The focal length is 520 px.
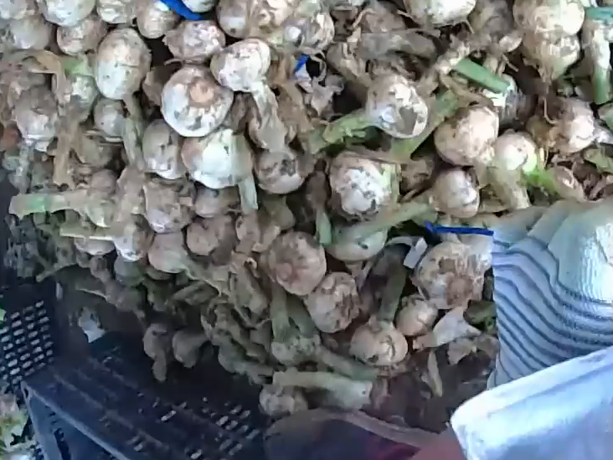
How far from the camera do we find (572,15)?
330mm

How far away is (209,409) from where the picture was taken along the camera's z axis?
0.703 metres

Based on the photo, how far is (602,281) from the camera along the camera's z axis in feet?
0.551

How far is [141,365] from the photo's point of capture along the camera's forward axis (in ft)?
2.656

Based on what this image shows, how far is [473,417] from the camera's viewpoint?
0.135m

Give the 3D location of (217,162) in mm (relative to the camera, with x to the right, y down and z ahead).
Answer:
(-69, -52, 388)

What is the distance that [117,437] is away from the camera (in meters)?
0.613

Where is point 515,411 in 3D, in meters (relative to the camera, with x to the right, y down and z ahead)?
(0.061, 0.054, 0.137)

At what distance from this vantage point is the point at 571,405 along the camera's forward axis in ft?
0.457

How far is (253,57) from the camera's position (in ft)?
1.126

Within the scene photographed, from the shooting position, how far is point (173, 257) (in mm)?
538
